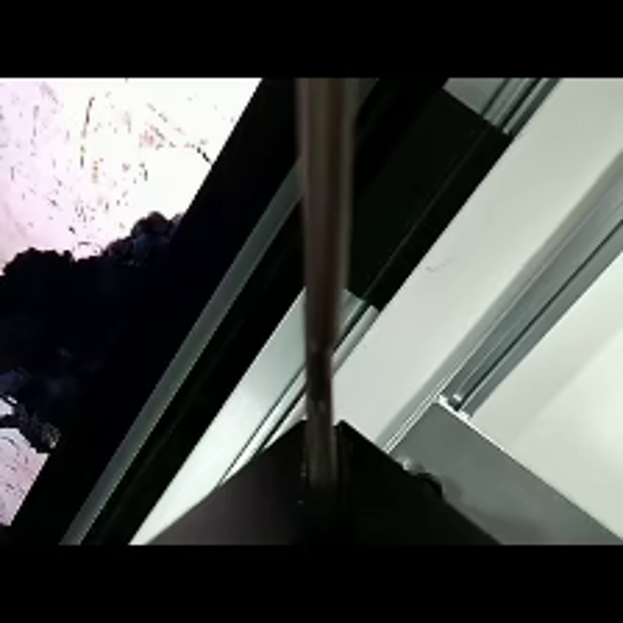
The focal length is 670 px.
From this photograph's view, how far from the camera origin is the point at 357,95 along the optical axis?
0.309 m

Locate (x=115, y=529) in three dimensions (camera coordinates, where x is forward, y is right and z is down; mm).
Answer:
(449, -119, 139)

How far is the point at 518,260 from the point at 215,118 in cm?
16.3

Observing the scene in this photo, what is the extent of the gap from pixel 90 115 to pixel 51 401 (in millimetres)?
183

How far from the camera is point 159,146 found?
34.8 centimetres

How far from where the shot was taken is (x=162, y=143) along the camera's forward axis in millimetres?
347

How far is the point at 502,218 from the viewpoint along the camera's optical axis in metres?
0.291

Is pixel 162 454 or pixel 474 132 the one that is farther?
pixel 162 454

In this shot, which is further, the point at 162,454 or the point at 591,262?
the point at 162,454

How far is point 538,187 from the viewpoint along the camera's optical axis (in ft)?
0.926

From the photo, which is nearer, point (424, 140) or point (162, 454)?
point (424, 140)

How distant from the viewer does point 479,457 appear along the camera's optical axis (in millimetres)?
302

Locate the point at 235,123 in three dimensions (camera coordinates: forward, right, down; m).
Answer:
(0.335, -0.029, -0.101)

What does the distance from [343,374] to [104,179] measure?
166 millimetres

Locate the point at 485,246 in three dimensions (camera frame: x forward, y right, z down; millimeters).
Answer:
(297, 86, -35)

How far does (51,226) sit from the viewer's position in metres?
0.379

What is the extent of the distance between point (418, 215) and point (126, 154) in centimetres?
15.9

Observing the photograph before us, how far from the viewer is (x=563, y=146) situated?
10.81 inches

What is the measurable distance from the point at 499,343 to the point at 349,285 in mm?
74

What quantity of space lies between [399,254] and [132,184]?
0.495 feet

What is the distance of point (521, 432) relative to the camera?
31.7 centimetres
